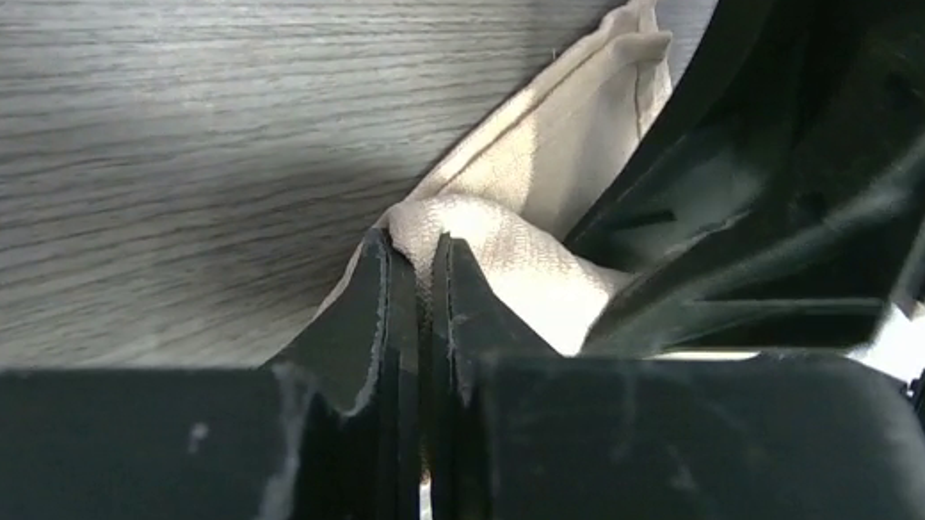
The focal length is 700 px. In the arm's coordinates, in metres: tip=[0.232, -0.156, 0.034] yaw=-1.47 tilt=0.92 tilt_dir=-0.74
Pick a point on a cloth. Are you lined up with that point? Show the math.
Cloth: at (513, 186)
Spot straight below the gripper: (350, 216)
Offset right in the picture ≈ 0.057 m
Offset up in the picture ≈ -0.006 m, ignoring height (the point only appears above the landing spot because of the viewpoint)
Picture right, in the arm's axes = (cos(yaw), sin(yaw)) = (cos(-1.47), sin(-1.47)) = (0.101, -0.995)
Picture up, in the arm's axes = (-sin(yaw), cos(yaw)) = (0.995, 0.101)
Move = offset right * picture right + offset up * picture up = 0.057 * (0.101, -0.995) + (-0.006) * (0.995, 0.101) = (0.000, -0.057) m
Target = tip + move = (0.232, -0.156) + (0.000, -0.057) = (0.232, -0.213) m
Distance to move = sqrt(0.000^2 + (-0.057)^2) = 0.057 m
Lined up (within 0.02 m)? 0.057 >= 0.02, so no
